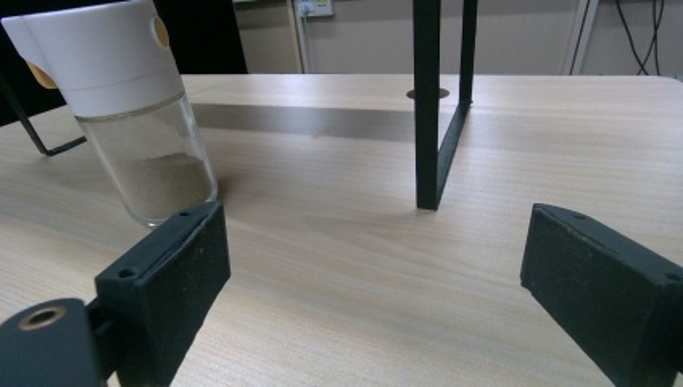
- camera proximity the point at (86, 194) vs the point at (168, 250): point at (168, 250)
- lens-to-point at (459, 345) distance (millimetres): 177
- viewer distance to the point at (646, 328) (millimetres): 64
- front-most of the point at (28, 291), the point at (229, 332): point at (229, 332)
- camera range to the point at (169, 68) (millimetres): 249
